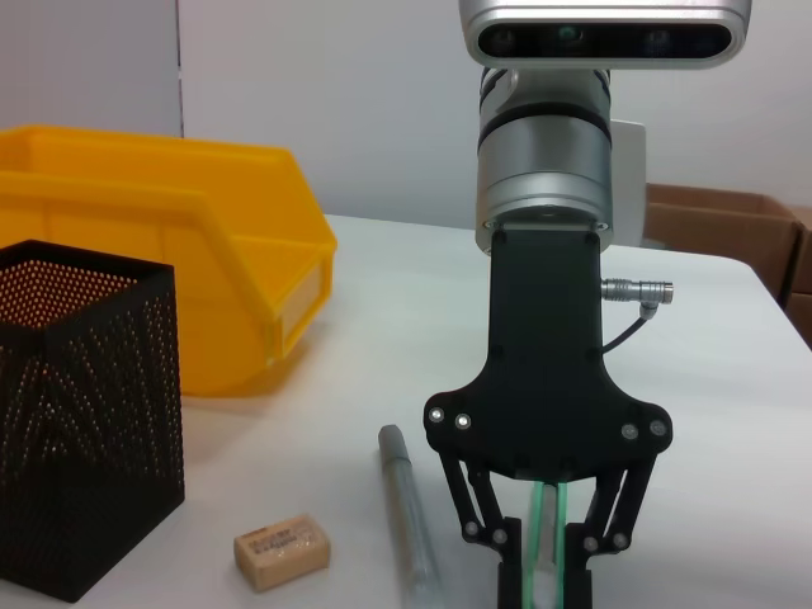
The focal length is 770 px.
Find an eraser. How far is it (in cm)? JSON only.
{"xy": [282, 552], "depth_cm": 30.0}
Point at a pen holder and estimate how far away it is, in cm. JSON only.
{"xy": [76, 406], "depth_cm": 26.8}
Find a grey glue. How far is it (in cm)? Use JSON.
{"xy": [406, 520], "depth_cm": 32.4}
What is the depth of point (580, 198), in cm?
27.8
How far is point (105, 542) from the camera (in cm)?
29.9
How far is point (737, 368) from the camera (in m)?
0.519
